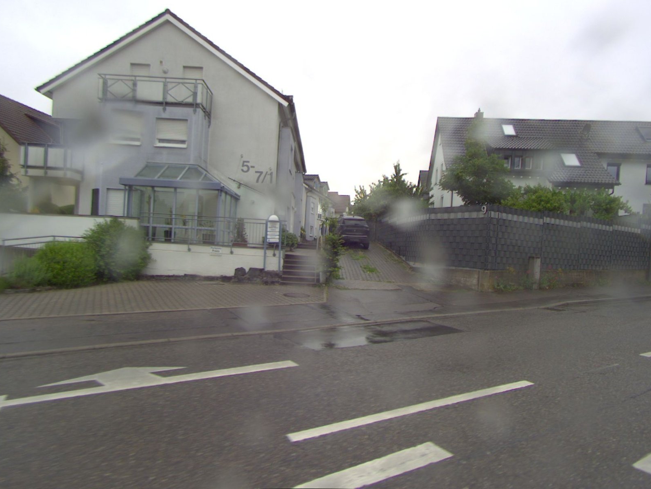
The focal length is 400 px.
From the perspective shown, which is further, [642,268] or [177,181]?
[642,268]

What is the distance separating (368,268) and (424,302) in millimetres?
4762

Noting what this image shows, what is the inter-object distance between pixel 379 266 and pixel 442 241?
2.68m

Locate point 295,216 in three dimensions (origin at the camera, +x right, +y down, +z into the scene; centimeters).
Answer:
(-228, -204, 3031)

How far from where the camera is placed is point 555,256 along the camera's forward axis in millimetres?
15309

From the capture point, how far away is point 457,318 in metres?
8.83

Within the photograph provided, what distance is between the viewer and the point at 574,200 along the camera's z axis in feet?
83.4

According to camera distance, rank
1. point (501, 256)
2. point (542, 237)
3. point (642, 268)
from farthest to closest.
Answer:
1. point (642, 268)
2. point (542, 237)
3. point (501, 256)

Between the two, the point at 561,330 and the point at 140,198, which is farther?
the point at 140,198

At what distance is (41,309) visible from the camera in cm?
754

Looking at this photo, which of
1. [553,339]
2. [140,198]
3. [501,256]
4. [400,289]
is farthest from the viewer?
[140,198]

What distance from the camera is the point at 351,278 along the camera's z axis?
13.3 metres

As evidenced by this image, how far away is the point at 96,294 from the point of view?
30.5ft

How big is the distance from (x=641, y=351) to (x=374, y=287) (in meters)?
6.92

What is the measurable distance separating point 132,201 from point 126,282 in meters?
5.71

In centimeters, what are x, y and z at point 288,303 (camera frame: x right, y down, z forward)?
(-87, 133, 940)

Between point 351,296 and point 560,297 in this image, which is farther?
point 560,297

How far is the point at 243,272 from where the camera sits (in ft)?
44.6

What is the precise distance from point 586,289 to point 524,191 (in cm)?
1355

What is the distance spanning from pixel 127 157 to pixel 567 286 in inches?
692

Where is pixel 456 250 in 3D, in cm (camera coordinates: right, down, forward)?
(452, 20, 1404)

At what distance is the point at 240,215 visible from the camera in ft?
57.9

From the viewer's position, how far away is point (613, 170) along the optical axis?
1168 inches
